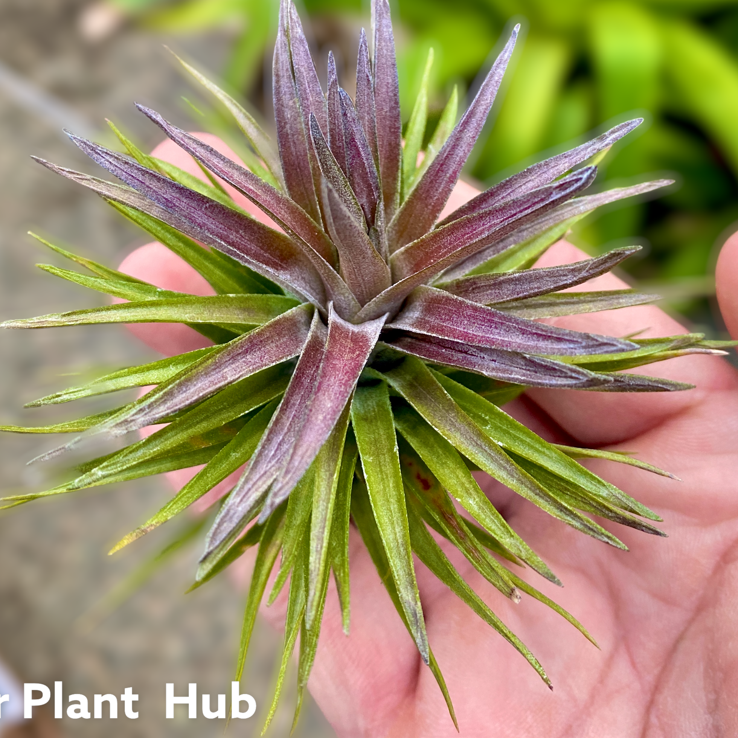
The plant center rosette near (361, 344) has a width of 96 millimeters.
